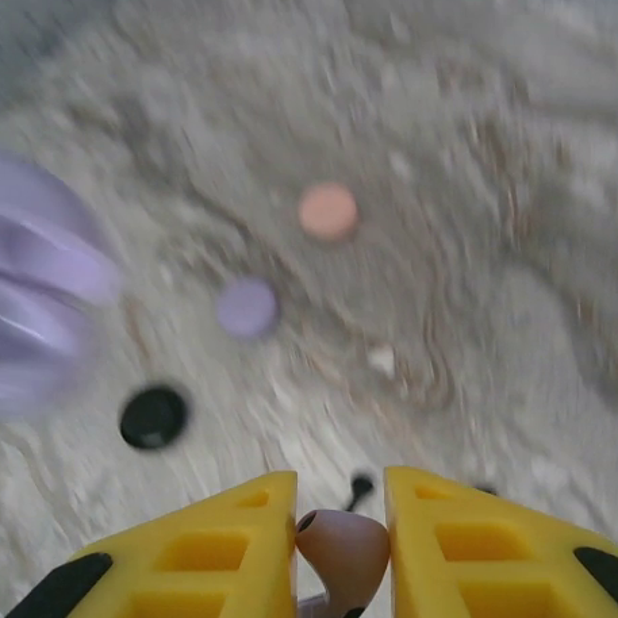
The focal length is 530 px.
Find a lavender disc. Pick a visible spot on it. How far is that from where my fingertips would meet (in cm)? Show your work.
Where the fingertips would meet: pixel (341, 494), depth: about 9.3 cm
Lavender disc: pixel (246, 307), depth: about 40.6 cm
Forward = object depth - fingertip depth = 40.6 - 9.3 = 31.3 cm
Right of the fingertips: about -6.9 cm
Down from the fingertips: about -2.5 cm
Straight-line distance = sqrt(forward^2 + right^2 + down^2) = sqrt(31.3^2 + (-6.9)^2 + (-2.5)^2) = 32.1 cm
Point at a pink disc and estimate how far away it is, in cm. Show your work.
Position in the image: (327, 210)
Edge pixels: (298, 212), (357, 212)
Size in the image = 357 - 298 = 59 px
True size: about 5.0 cm
Depth = focal length * true size / size in the image = 530 * 5.0 / 59 = 44.9 cm
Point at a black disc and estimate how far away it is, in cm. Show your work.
Position in the image: (154, 415)
Edge pixels: (128, 443), (178, 393)
Size in the image = sqrt((178 - 128)^2 + (443 - 393)^2) = 71 px
True size: about 4.8 cm
Depth = focal length * true size / size in the image = 530 * 4.8 / 71 = 35.8 cm
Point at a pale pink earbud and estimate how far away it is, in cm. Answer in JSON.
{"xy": [341, 548], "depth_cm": 8.6}
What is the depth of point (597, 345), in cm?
37.4
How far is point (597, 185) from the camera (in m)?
0.432
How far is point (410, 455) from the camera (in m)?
0.360
